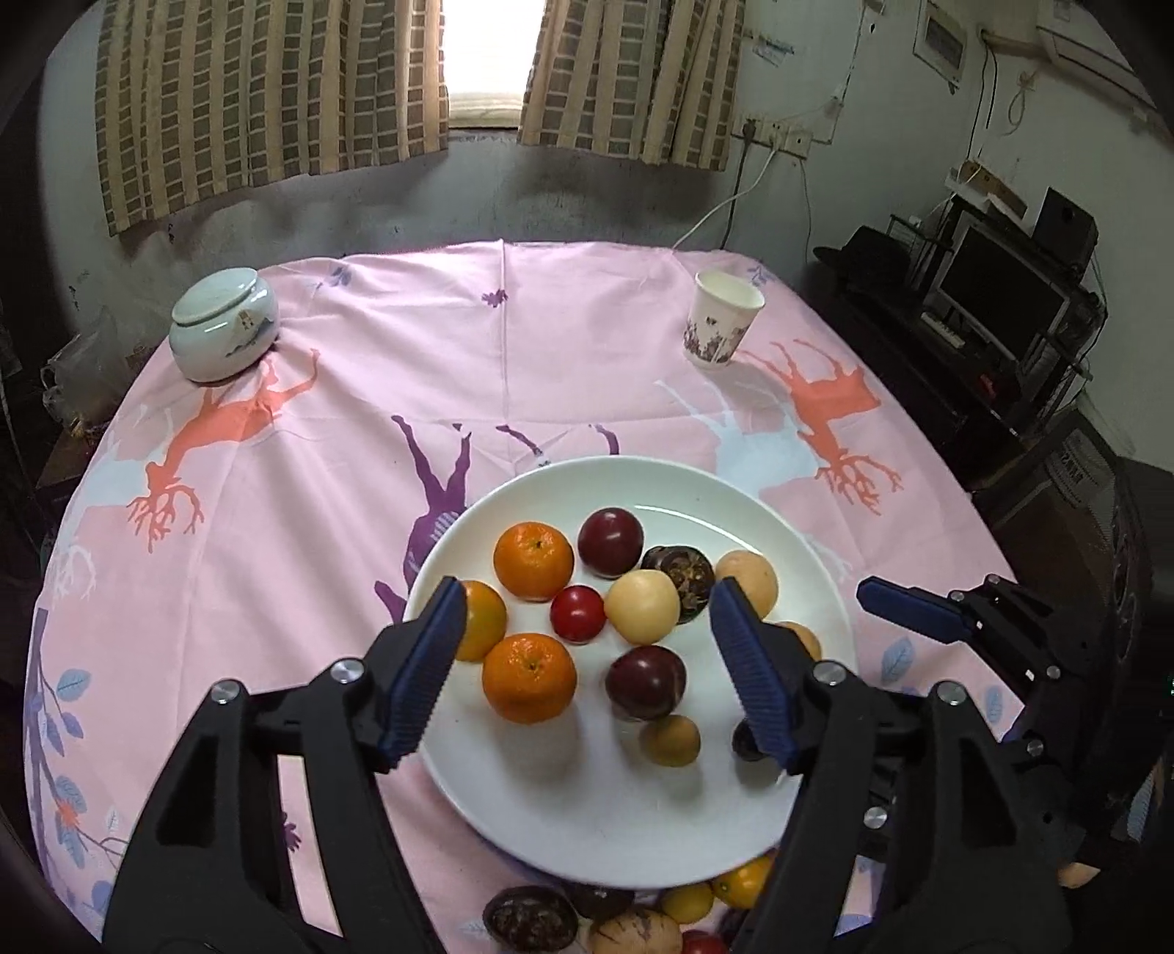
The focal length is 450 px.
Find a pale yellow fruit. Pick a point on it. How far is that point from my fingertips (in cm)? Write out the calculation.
Where the fingertips would meet: pixel (586, 583), depth ≈ 13.1 cm
Pale yellow fruit: pixel (643, 606), depth ≈ 21.6 cm
Ahead = object depth − fingertip depth = 21.6 − 13.1 = 8.5 cm
Right of the fingertips ≈ 2.8 cm
Down from the fingertips ≈ 3.5 cm
Straight-line distance = √(ahead² + right² + down²) = √(8.5² + 2.8² + 3.5²) = 9.6 cm
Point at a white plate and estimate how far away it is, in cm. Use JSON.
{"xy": [624, 468], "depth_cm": 29.6}
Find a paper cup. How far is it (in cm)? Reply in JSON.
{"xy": [723, 316], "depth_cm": 38.8}
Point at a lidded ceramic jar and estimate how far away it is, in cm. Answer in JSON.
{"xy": [224, 335], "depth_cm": 31.9}
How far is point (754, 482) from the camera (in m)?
0.338
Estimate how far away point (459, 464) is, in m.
0.312
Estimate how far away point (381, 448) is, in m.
0.317
